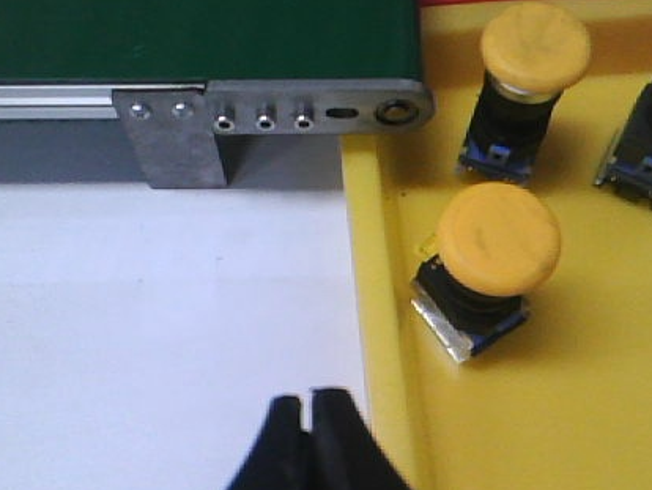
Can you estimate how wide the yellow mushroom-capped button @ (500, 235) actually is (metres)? about 0.037 m
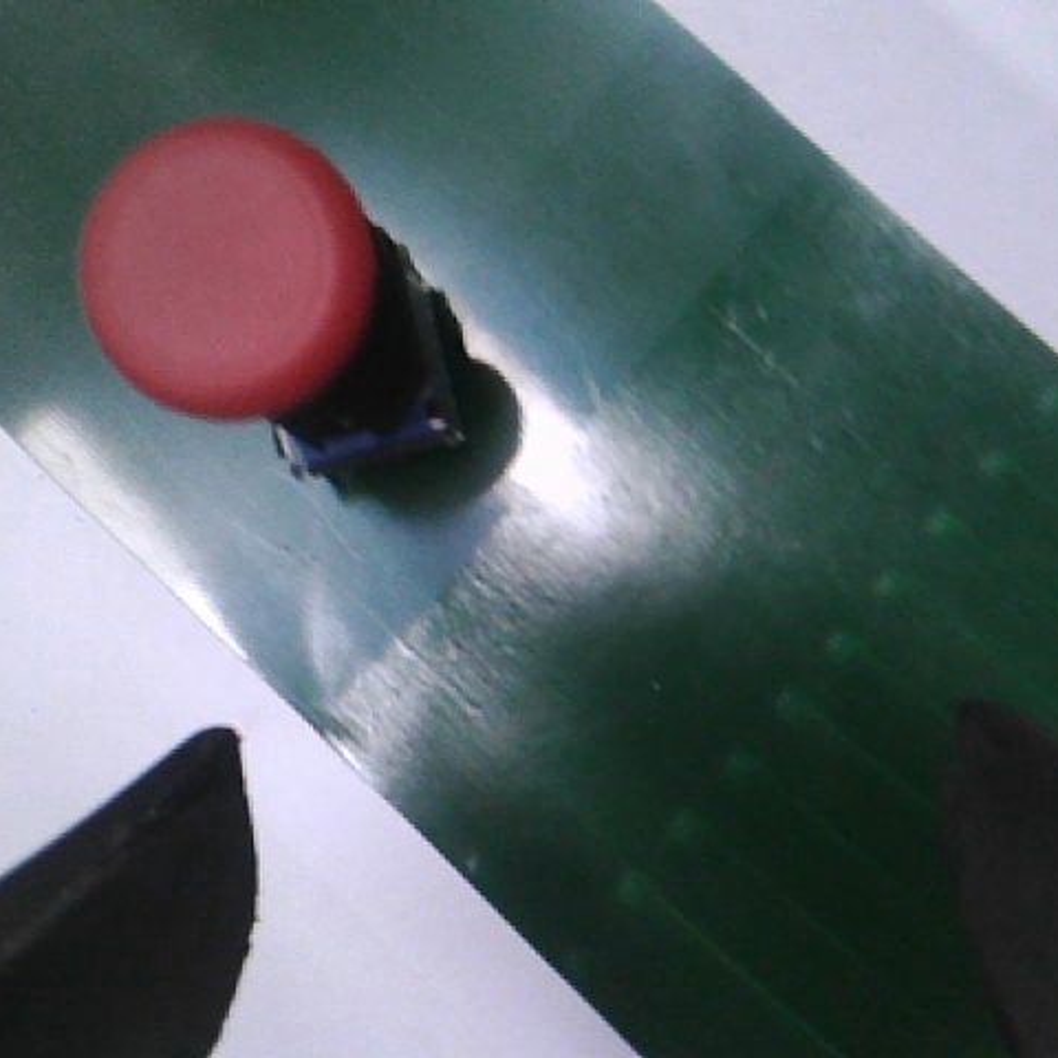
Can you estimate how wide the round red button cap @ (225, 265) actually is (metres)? about 0.035 m
